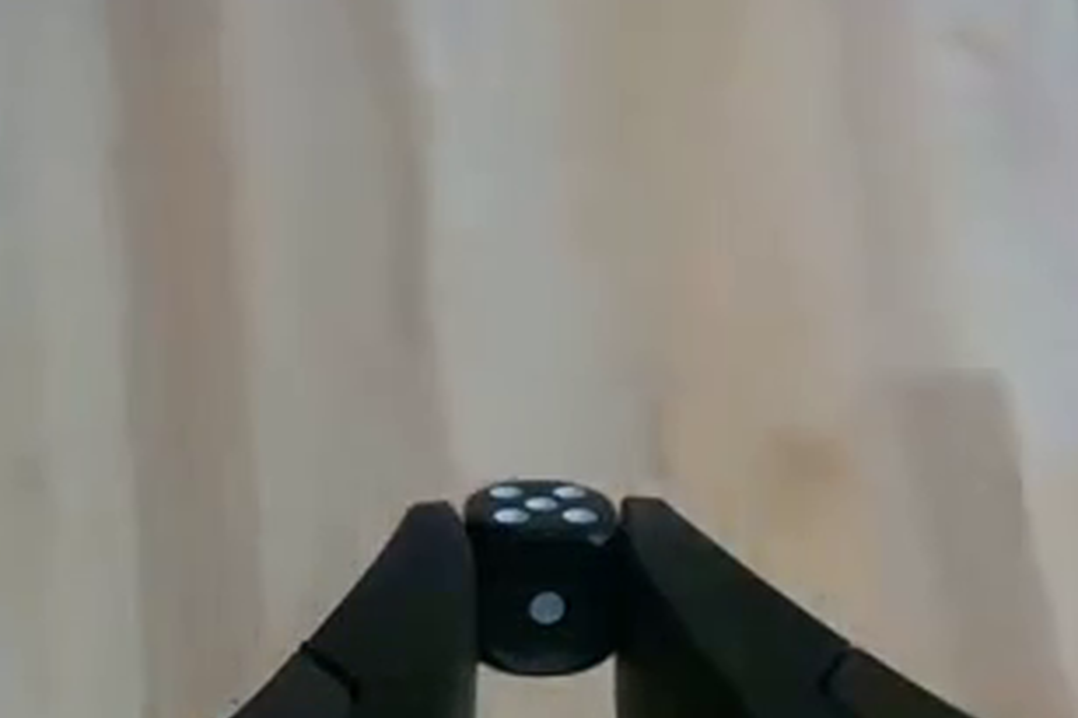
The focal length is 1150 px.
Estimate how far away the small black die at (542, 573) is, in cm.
10.1
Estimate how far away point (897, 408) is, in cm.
27.0
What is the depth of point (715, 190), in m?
0.277
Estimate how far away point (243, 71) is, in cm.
26.9
